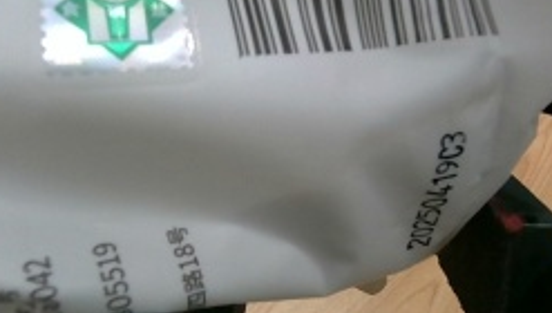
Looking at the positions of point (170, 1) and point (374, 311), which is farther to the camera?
point (374, 311)

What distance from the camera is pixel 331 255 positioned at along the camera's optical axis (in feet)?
0.219

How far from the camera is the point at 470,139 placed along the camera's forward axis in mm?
64

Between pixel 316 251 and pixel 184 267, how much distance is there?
1.8cm

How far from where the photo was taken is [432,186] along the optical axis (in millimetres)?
66

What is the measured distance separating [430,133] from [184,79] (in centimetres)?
3.1

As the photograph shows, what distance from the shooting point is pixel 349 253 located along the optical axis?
0.067 m

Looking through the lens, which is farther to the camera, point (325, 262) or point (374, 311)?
point (374, 311)

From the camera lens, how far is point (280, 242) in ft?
0.210

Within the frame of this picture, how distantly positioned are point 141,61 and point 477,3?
4.2cm

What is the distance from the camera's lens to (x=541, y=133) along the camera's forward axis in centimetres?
34.2

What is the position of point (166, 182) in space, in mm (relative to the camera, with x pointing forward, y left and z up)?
(57, 13, -3)

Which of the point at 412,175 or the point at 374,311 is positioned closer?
the point at 412,175

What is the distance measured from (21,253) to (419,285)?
0.635ft

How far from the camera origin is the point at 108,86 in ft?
0.170

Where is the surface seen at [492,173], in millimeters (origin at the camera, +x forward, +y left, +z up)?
(70, -32, -2)

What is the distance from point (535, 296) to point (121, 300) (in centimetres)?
6.1

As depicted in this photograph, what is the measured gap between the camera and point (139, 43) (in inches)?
2.08

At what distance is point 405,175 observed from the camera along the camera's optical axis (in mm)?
63

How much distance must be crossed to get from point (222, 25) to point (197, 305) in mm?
34

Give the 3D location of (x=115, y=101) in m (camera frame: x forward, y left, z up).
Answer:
(0.052, 0.017, 0.006)
